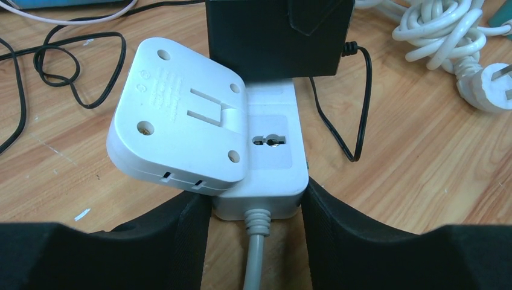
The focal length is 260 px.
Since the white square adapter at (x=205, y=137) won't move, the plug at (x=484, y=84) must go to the left in the image to meet it.
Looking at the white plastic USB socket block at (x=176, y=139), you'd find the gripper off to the right in this shot.
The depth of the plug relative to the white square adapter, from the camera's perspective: farther.
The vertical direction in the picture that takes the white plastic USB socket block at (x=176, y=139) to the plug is up.
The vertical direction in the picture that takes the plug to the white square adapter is down.
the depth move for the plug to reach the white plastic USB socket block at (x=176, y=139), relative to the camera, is closer
